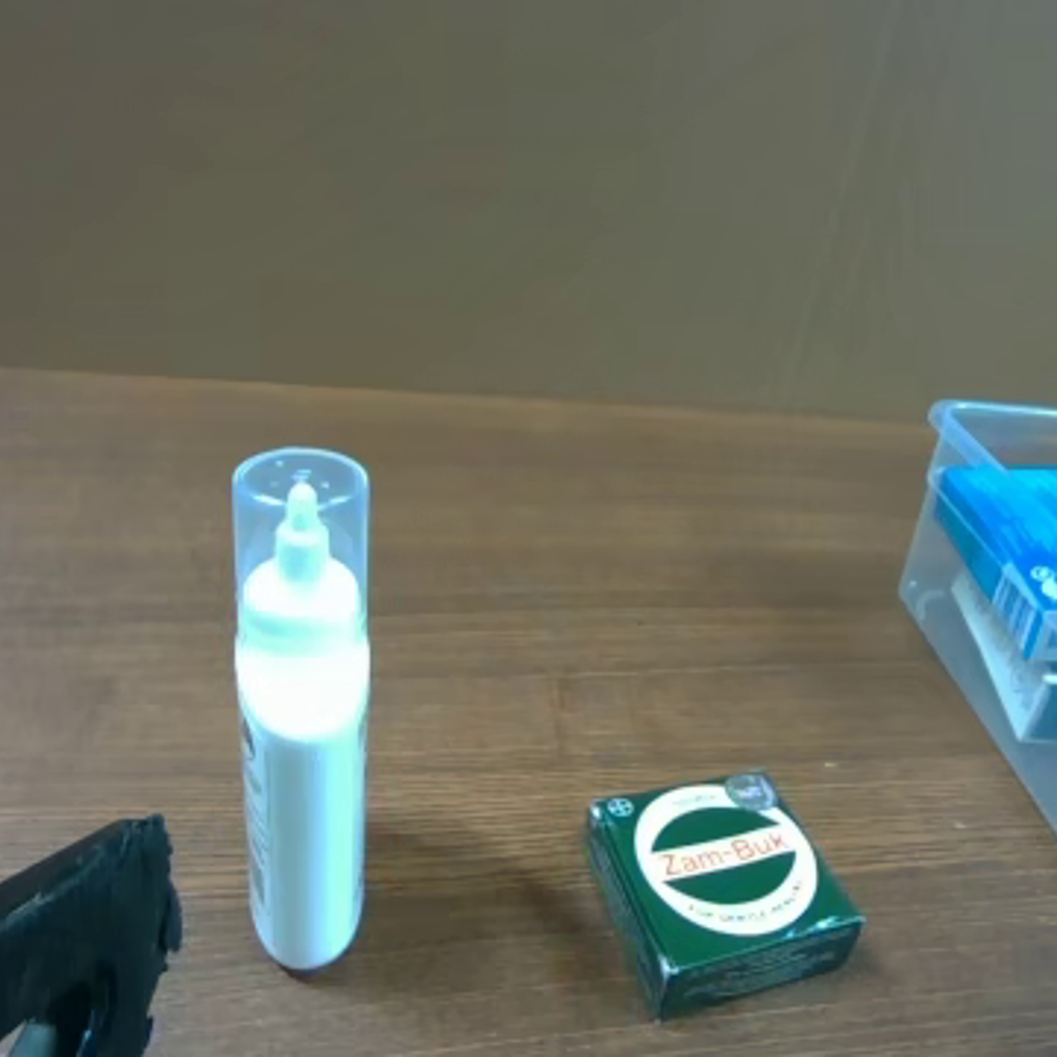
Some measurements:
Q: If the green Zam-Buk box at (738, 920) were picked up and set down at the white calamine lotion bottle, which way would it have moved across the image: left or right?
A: left
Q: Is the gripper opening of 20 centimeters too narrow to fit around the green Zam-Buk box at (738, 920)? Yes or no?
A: no
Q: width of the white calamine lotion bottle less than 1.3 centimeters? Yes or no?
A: no
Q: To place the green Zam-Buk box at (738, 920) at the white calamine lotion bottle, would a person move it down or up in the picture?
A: up
